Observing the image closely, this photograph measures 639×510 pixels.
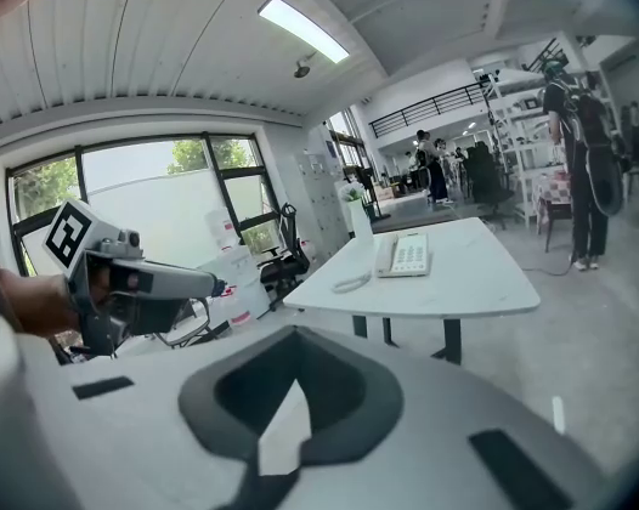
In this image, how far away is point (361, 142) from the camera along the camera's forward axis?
213.40 inches

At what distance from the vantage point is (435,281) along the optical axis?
18.24 inches

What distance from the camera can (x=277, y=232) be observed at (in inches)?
129.17

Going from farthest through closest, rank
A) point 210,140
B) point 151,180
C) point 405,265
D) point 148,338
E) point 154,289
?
point 210,140
point 151,180
point 148,338
point 405,265
point 154,289

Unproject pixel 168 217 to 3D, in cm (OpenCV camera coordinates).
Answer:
(-185.9, -43.4, 180.5)

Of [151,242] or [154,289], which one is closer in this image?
[154,289]

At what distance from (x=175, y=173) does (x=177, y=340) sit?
2.04m

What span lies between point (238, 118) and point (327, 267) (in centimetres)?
284.0

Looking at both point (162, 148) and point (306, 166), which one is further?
point (306, 166)

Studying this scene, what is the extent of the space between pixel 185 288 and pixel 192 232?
2.45 meters

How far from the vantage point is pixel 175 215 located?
187.8 centimetres

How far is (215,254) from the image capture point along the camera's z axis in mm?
2289

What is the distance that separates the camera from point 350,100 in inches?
105.85

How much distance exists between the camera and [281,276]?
1.96 metres

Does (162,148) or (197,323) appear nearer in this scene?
(197,323)

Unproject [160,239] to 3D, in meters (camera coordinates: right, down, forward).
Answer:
(-1.896, -0.153, 1.744)

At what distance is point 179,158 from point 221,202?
2.844ft

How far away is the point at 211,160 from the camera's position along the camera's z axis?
2.13 metres

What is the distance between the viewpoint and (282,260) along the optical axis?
232.3cm

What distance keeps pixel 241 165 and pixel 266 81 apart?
135.0cm

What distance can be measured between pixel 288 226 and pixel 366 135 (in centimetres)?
526.1

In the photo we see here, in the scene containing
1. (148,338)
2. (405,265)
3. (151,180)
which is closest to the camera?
(405,265)

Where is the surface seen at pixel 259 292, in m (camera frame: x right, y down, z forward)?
(-0.684, 0.434, 2.029)
